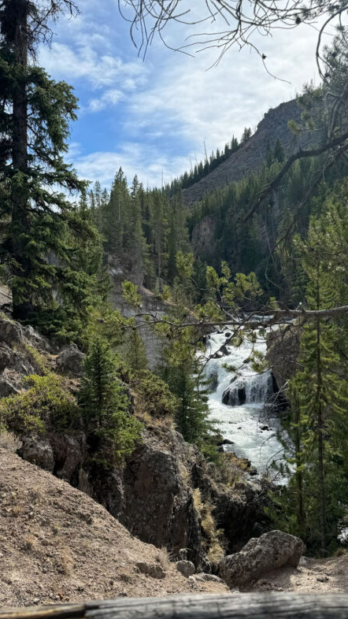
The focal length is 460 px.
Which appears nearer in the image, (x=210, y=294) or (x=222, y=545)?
(x=210, y=294)

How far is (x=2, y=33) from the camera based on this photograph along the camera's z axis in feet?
42.7

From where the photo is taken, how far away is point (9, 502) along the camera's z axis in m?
5.67

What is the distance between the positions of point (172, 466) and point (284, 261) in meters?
6.27

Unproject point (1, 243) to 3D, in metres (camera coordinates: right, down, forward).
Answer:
(-4.49, -1.69, 11.88)

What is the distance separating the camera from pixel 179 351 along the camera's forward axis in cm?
496

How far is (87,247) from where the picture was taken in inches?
559

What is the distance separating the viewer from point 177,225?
71229 millimetres

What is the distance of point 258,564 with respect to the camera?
8830 mm

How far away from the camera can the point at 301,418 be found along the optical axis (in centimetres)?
1293

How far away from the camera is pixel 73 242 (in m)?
13.5

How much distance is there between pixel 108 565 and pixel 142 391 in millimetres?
5907

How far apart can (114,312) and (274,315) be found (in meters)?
3.06

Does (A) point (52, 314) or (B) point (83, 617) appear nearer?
(B) point (83, 617)

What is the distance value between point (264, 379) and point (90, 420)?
24.6 meters

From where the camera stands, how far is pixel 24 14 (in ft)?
42.3

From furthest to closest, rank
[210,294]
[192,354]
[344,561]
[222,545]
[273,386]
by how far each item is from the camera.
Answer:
[273,386]
[222,545]
[344,561]
[210,294]
[192,354]

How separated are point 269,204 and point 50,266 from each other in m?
7.65

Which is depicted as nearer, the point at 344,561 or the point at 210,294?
the point at 210,294

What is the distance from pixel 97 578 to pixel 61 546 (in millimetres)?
597

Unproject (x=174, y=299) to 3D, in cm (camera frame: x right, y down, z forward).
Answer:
(0, -12, 591)

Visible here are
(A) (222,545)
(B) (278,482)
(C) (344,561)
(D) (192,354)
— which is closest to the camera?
(D) (192,354)

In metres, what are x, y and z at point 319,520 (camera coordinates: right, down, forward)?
(4.33, 6.31, 13.51)
